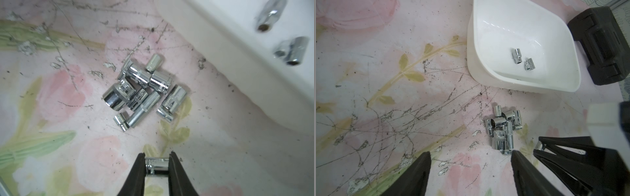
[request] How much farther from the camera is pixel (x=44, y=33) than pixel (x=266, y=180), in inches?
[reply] 1.2
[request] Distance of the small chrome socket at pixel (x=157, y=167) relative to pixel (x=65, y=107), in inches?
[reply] 5.2
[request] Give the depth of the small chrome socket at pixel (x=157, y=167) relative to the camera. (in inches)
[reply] 3.4
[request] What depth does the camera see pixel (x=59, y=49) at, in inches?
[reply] 5.7
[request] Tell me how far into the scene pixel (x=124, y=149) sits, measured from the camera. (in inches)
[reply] 5.1
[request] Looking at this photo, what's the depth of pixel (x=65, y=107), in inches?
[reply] 5.4
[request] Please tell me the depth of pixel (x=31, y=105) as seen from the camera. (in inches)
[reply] 5.6
